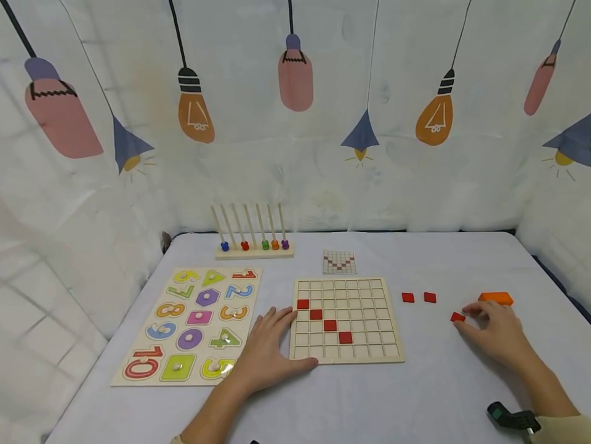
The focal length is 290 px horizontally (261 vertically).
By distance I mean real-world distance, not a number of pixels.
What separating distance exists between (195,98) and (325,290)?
1.834ft

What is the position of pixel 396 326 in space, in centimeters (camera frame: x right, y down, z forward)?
(21.5, 24.7, 58.7)

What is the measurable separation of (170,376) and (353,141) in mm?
654

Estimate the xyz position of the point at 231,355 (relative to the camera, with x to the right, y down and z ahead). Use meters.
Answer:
(-0.122, 0.287, 0.568)

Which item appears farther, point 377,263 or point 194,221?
point 194,221

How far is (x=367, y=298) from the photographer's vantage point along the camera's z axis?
2.135ft

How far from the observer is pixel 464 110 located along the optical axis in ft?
2.010

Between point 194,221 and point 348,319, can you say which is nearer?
point 348,319

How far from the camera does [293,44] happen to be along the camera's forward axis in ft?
1.863

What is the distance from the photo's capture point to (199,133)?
27.20 inches

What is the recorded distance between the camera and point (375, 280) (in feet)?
2.275

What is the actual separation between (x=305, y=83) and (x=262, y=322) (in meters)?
0.561

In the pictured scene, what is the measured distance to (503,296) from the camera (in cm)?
59.2

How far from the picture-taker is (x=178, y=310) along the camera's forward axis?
2.155ft

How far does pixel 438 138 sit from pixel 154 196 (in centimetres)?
73.0

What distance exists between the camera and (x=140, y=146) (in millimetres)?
706

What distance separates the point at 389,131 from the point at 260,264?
50.0cm

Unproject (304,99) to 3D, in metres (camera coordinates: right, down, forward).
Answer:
(0.021, -0.299, 0.629)

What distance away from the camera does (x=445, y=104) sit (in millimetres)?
602

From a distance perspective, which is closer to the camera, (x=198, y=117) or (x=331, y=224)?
(x=198, y=117)

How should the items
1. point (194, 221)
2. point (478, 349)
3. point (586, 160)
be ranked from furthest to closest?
point (194, 221), point (586, 160), point (478, 349)

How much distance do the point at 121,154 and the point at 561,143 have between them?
3.353ft

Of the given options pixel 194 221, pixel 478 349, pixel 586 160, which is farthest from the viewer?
pixel 194 221
